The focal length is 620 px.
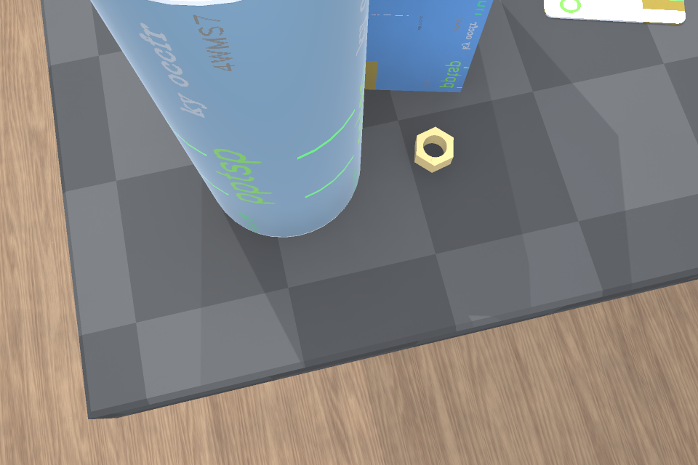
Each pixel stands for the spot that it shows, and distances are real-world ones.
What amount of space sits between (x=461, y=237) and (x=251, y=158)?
95mm

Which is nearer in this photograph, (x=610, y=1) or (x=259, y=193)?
(x=259, y=193)

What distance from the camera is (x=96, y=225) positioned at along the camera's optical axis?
214 millimetres

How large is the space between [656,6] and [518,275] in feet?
0.401

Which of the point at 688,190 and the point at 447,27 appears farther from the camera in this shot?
the point at 688,190

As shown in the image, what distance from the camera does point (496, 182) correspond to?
0.219 m

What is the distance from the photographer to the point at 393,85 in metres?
0.224

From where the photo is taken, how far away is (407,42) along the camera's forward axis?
0.198 meters

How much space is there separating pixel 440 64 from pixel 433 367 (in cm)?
96.0

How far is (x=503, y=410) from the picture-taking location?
1.092m

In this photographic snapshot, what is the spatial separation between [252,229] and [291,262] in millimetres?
17

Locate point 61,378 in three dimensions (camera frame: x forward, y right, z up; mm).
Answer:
(1106, -516, -263)

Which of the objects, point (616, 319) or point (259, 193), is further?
point (616, 319)

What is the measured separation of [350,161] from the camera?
178mm

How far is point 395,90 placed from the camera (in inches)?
9.00

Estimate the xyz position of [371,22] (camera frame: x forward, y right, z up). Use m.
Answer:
(0.188, 0.007, 0.064)

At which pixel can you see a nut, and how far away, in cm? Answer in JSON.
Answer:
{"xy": [435, 139], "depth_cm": 21.9}

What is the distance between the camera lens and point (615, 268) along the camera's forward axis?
0.690 feet
